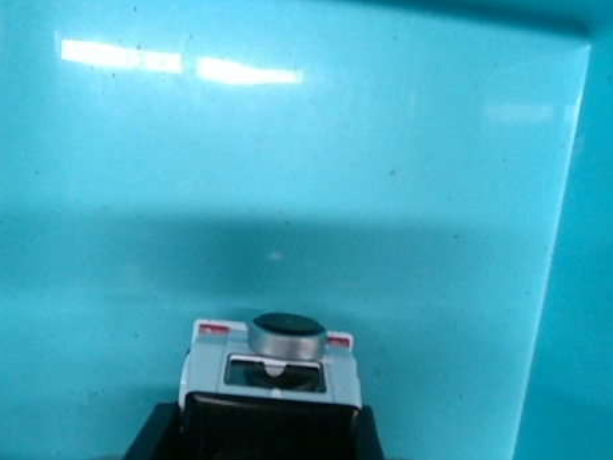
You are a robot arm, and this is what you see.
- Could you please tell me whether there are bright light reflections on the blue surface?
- Yes, there are.
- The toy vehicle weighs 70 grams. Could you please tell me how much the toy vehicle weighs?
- The toy vehicle weighs 70 grams.
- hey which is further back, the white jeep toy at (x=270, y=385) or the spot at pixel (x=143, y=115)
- The spot at pixel (x=143, y=115) is the farther one.
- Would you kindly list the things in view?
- In view are a white toy vehicle, a blue bin and the black gripper.
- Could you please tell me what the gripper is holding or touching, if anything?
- The gripper appears to be touching or holding a toy vehicle at the bottom of the photo.
